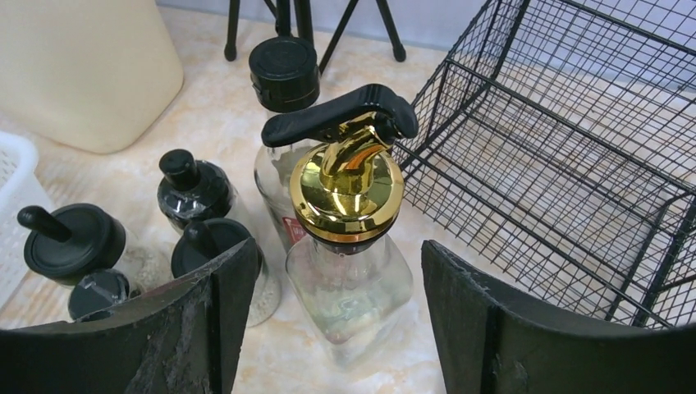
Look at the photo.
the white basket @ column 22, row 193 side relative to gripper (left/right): left
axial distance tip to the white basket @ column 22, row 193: 12.4 centimetres
